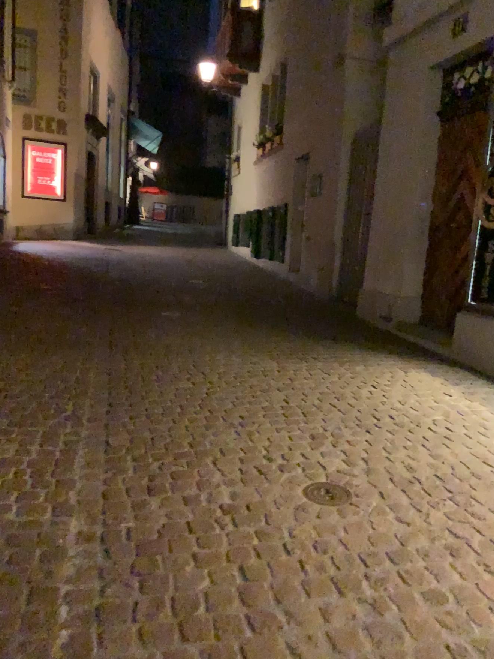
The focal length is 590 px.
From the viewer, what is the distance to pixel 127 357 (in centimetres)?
431

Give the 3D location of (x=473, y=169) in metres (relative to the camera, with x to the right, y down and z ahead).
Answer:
(1.77, -1.25, 4.62)

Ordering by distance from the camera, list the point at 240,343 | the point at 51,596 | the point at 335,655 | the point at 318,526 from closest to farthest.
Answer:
the point at 335,655, the point at 51,596, the point at 318,526, the point at 240,343

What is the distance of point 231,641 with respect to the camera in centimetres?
162

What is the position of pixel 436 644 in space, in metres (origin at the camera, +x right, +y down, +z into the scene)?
(0.52, 0.86, 1.63)

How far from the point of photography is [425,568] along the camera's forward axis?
6.44 feet

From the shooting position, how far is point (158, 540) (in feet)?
6.79

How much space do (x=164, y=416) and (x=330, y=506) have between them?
1.21m

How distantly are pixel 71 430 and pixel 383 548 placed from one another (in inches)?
64.8

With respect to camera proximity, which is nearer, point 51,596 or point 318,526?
point 51,596

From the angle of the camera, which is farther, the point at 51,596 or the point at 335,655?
the point at 51,596

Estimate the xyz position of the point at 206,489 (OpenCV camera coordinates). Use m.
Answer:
(-0.17, 0.66, 2.45)

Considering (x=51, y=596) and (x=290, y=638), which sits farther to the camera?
(x=51, y=596)

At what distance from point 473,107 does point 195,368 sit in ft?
9.79

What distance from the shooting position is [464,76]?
4740mm

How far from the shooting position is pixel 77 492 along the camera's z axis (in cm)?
237

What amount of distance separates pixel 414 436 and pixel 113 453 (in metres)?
1.53

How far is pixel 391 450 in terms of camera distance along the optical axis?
114 inches

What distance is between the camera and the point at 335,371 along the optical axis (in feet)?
13.8

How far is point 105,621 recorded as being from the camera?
1.68 meters

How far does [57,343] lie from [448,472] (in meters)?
3.02

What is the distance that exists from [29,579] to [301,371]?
103 inches

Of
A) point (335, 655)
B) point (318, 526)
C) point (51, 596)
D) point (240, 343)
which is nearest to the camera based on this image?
point (335, 655)
